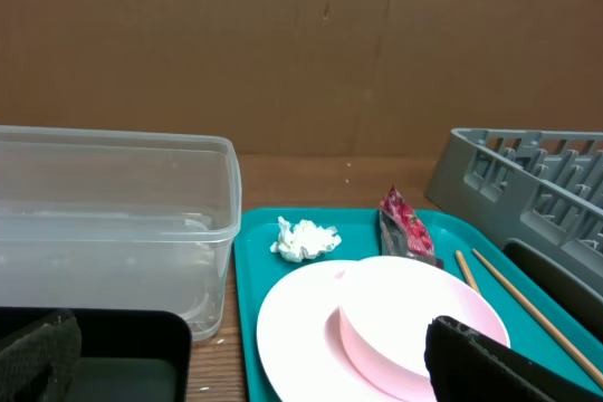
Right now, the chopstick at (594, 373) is 347mm from the gripper tips.
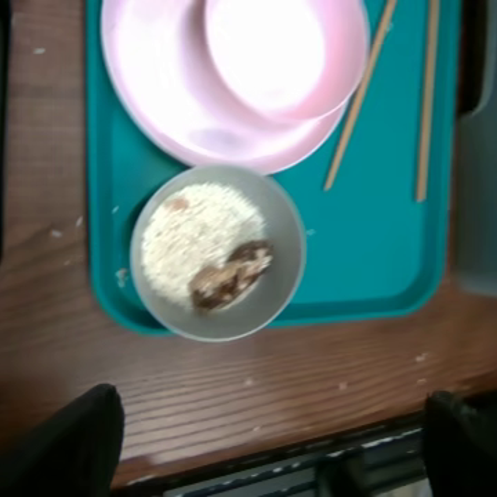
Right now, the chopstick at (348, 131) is 312mm from the gripper tips.
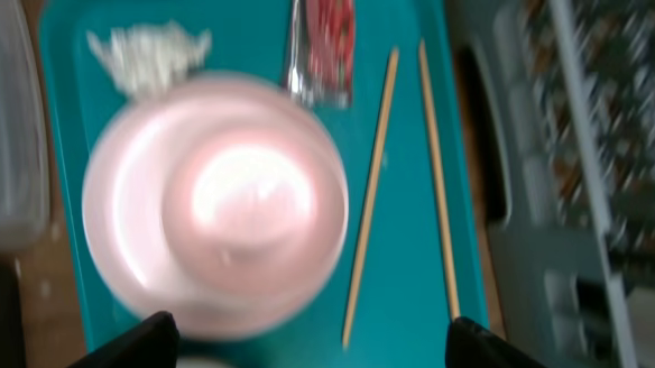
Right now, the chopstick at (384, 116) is 235mm from the gripper tips.
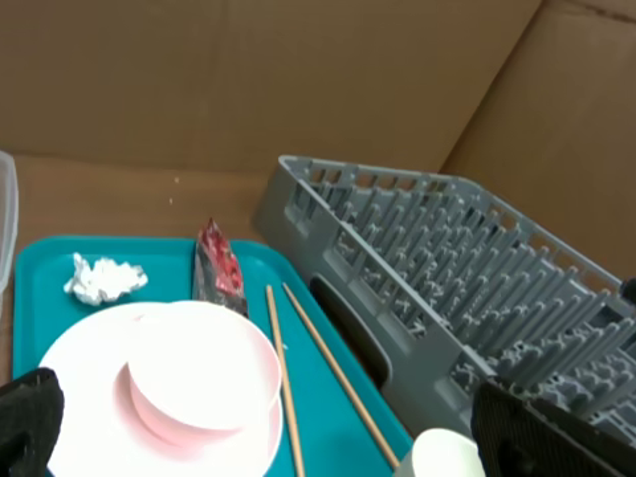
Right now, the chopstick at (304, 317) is 393mm from the gripper tips.
